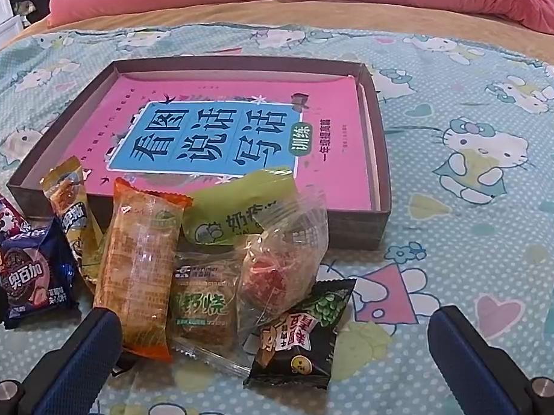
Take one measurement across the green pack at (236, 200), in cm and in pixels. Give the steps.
True span ~ 3.5 cm
Opposite edges: (230, 181), (247, 235)
Span in pixels = sqrt((247 - 230)**2 + (235 - 181)**2) = 57 px
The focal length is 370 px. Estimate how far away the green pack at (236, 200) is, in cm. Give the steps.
Distance = focal length * true span / span in pixels = 370 * 3.5 / 57 = 22.7 cm
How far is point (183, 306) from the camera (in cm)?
19.0
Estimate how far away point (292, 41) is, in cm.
48.9
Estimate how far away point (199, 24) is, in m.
0.54
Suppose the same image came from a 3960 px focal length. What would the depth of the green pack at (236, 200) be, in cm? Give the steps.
Distance = focal length * true span / span in pixels = 3960 * 3.5 / 57 = 243.2 cm
